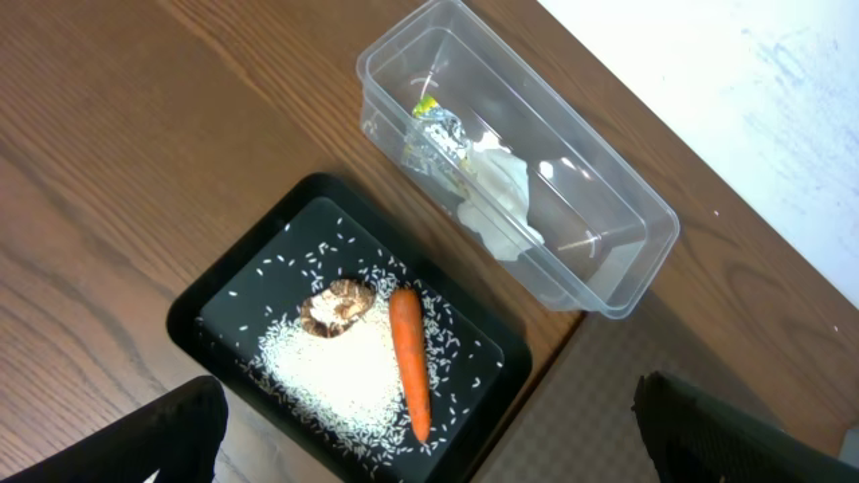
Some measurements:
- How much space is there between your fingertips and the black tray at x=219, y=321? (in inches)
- 13.1 in.
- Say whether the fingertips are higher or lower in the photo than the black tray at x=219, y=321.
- In the photo, the fingertips appear lower than the black tray at x=219, y=321.
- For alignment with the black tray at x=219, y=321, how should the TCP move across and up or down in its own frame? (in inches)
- To center the black tray at x=219, y=321 on the tool axis, the gripper moves 7.2 in to the left and 6.0 in down.
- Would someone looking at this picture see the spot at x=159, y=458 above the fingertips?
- No.
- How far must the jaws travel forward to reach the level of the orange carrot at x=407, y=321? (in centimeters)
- Close to 24.7 cm.
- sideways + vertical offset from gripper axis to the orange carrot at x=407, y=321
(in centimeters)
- Go 2.3 cm to the left and 16.2 cm down.
